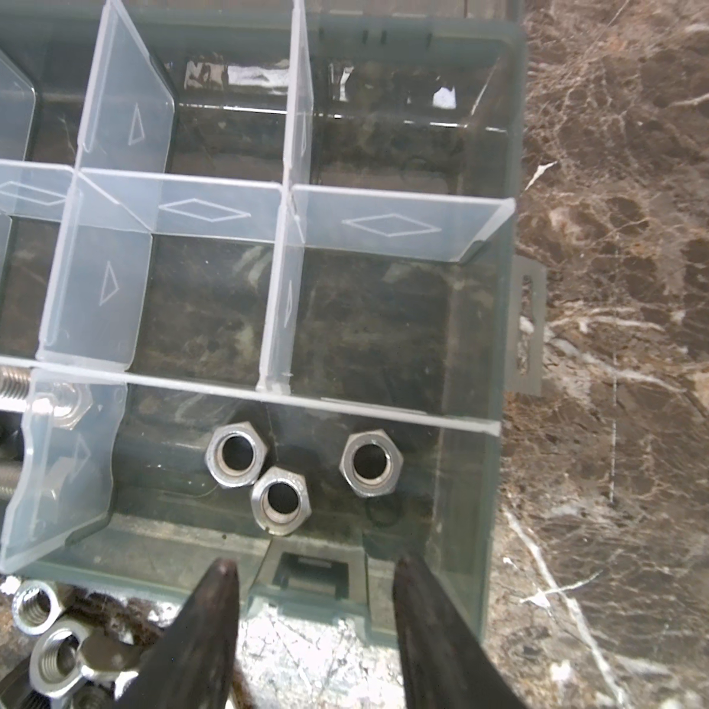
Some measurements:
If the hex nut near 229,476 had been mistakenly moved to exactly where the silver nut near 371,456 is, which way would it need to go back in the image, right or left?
left
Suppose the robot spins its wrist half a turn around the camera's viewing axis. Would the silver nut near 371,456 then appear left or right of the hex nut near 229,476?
left
